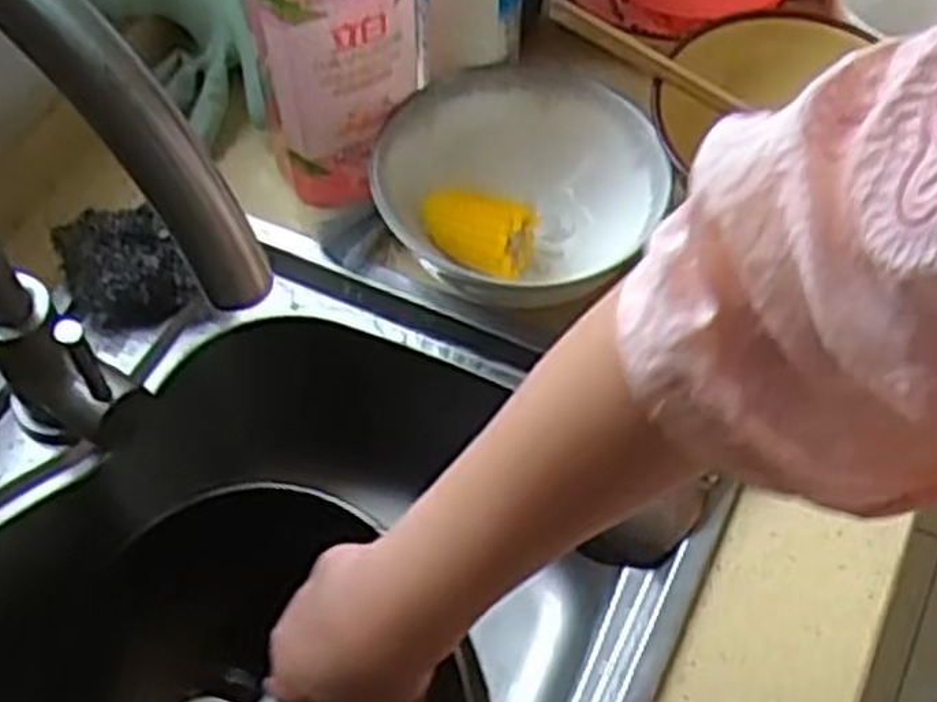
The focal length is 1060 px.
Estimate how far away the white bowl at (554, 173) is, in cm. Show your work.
Edge pixels: (370, 186), (675, 186)
True span: about 18.5 cm
Span in the image = 675 - 370 = 305 px
Depth = focal length * true span / span in the image = 1060 * 18.5 / 305 = 64.3 cm
